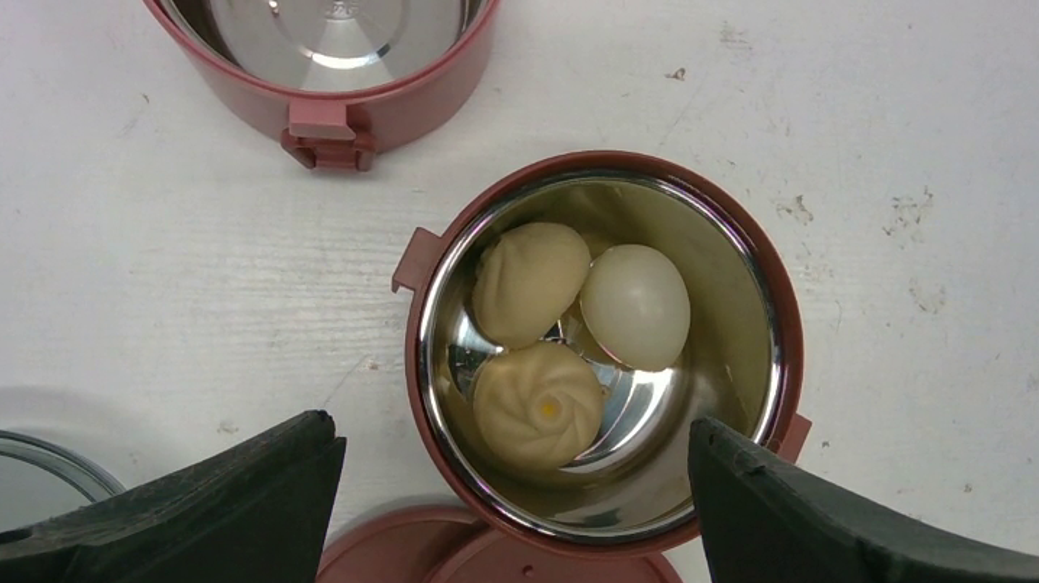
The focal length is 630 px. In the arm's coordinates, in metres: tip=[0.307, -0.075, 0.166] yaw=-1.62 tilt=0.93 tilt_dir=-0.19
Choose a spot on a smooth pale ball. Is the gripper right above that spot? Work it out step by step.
Smooth pale ball: at (635, 295)
Spot straight below the gripper: (468, 403)
Offset right in the image ≈ 0.070 m
Offset up in the image ≈ 0.047 m
Image right, in the arm's axes = (cos(yaw), sin(yaw)) = (cos(-1.62), sin(-1.62)) = (-0.049, -0.999)
Image up, in the arm's axes = (-sin(yaw), cos(yaw)) = (0.999, -0.049)
Move = offset right × image right + offset up × image up = 0.070 × (-0.049, -0.999) + 0.047 × (0.999, -0.049) = (0.044, -0.072) m
Target = tip + move = (0.307, -0.075) + (0.044, -0.072) = (0.351, -0.147) m
Length of the move = √(0.044² + (-0.072)²) = 0.084 m
Lined up (within 0.02 m)? 0.084 ≥ 0.02, so no
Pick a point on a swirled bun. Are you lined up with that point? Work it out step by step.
Swirled bun: at (537, 264)
Spot straight below the gripper: (468, 403)
Offset right in the image ≈ 0.024 m
Offset up in the image ≈ 0.057 m
Image right, in the arm's axes = (cos(yaw), sin(yaw)) = (cos(-1.62), sin(-1.62)) = (-0.049, -0.999)
Image up, in the arm's axes = (-sin(yaw), cos(yaw)) = (0.999, -0.049)
Move = offset right × image right + offset up × image up = 0.024 × (-0.049, -0.999) + 0.057 × (0.999, -0.049) = (0.056, -0.027) m
Target = tip + move = (0.307, -0.075) + (0.056, -0.027) = (0.363, -0.102) m
Length of the move = √(0.056² + (-0.027)²) = 0.062 m
Lined up (within 0.02 m)? 0.062 ≥ 0.02, so no
